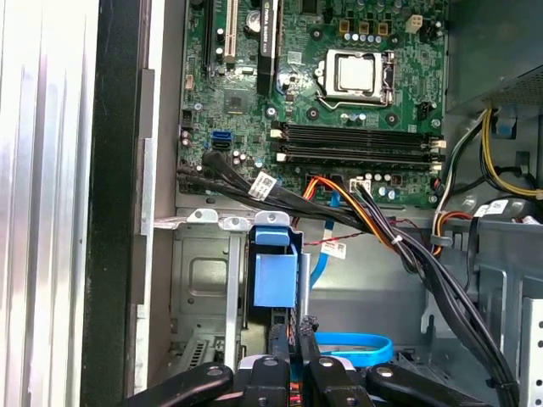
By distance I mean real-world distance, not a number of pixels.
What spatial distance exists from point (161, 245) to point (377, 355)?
0.587ft

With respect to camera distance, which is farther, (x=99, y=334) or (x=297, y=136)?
(x=297, y=136)

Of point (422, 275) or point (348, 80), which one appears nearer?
point (422, 275)

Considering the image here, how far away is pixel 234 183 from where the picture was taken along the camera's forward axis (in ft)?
0.812

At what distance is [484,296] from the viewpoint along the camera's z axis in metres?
0.255

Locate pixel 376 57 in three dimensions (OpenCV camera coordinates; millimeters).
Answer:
(98, -139, 308)

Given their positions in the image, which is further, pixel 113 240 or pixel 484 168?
pixel 484 168

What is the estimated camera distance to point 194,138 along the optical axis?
30.1 centimetres

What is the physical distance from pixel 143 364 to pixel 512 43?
0.319 m

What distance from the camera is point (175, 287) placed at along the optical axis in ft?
1.030

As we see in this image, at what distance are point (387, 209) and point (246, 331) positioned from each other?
0.671 ft

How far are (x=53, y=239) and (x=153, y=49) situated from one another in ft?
0.794

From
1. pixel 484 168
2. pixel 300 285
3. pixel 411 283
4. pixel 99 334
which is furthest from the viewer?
pixel 411 283

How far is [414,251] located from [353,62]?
7.00 inches

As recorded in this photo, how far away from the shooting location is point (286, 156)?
28.7cm

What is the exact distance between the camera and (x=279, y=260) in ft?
0.551

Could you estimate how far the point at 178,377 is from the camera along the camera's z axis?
10.2 cm

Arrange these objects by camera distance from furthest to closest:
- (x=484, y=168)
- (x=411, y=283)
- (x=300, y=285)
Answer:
1. (x=411, y=283)
2. (x=484, y=168)
3. (x=300, y=285)

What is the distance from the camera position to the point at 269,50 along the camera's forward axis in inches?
9.36

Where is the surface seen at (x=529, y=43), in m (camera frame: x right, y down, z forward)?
(0.179, -0.114, 0.230)

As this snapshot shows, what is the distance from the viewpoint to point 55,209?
31.3 cm

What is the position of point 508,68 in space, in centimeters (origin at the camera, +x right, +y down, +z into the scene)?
(17.8, -10.5, 24.8)

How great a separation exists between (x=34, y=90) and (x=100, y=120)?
23.4 cm
